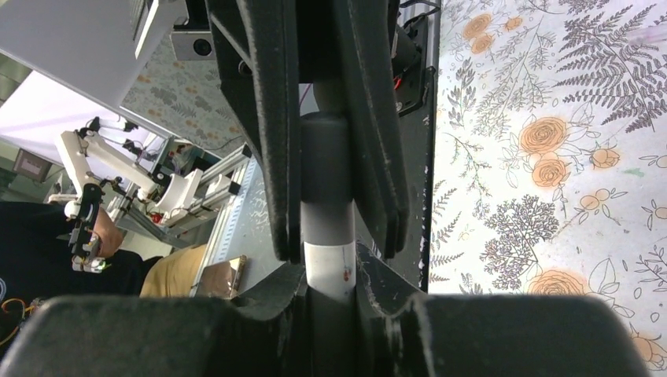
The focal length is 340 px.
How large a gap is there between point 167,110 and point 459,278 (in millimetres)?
2245

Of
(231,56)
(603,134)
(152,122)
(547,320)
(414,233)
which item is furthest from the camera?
(152,122)

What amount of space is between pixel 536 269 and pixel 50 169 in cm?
369.2

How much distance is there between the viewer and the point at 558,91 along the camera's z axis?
320 millimetres

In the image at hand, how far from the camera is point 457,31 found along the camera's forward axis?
1.548 ft

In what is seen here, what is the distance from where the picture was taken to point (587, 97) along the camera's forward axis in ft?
0.974

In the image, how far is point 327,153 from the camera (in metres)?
0.072

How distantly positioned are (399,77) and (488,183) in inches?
9.64

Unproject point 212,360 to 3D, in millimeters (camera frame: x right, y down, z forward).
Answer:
(-12, 16, 32)

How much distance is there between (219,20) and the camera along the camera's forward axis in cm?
9.6

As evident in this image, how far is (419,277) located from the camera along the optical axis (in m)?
0.339

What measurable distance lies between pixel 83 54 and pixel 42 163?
1527 mm

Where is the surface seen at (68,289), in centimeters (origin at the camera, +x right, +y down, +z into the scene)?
(-68.2, 24.7, 85.4)

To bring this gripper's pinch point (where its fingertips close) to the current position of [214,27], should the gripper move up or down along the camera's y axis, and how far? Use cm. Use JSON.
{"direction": "up", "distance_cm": 7.0}

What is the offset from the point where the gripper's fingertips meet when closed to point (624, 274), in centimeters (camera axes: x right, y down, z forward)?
(19.3, 3.7, 7.5)

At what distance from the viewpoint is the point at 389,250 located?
0.215 ft

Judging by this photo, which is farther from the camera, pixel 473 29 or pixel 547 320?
pixel 473 29

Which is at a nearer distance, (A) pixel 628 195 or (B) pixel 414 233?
(A) pixel 628 195

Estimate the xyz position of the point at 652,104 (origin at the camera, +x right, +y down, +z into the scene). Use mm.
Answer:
(242, -67, 258)

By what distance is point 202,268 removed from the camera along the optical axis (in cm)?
75.3

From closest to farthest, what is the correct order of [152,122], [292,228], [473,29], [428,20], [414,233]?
[292,228], [414,233], [473,29], [428,20], [152,122]

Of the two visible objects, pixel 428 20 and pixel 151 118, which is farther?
pixel 151 118

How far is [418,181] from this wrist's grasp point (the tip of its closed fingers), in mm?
268

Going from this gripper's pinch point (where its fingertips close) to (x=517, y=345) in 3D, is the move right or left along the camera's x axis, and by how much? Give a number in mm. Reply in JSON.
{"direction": "right", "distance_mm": 17}

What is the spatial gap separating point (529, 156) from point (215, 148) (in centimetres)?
220.0

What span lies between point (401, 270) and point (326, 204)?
29.9cm

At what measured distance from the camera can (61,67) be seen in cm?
181.6
